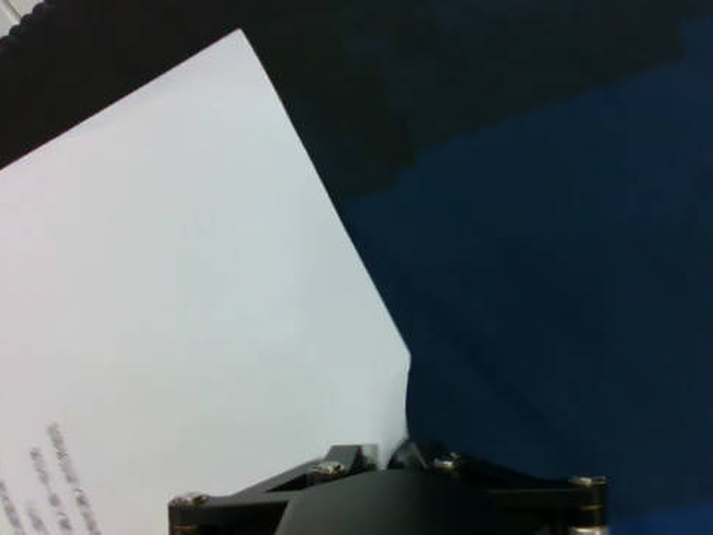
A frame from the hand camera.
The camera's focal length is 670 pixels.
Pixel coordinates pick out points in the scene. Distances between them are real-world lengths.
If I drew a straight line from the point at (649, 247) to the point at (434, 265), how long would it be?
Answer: 9.0 cm
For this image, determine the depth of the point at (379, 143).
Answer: 29.5 cm
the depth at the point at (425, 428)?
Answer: 28.0 cm
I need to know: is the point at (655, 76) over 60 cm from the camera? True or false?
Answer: false
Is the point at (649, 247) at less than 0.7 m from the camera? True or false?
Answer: true
